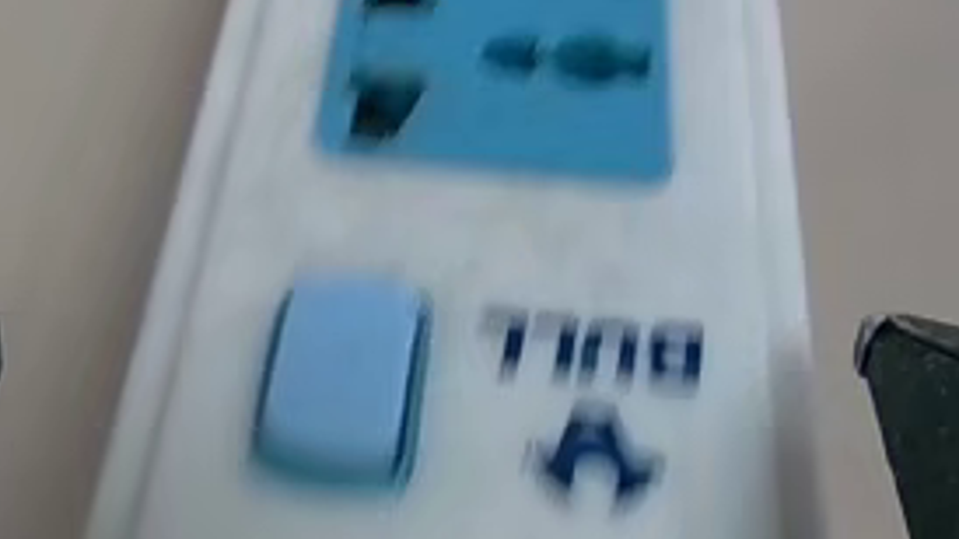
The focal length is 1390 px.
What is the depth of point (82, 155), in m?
0.177
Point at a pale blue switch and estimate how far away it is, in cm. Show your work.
Location: (337, 383)
Opposite edges: (267, 370), (416, 390)
Size in the image = √((416 − 267)² + (390 − 370)²) = 150 px
Real size ≈ 1.2 cm
Depth = focal length × real size / size in the image = 1390 × 1.2 / 150 = 11.1 cm
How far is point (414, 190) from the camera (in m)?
0.122
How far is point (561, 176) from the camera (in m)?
0.123
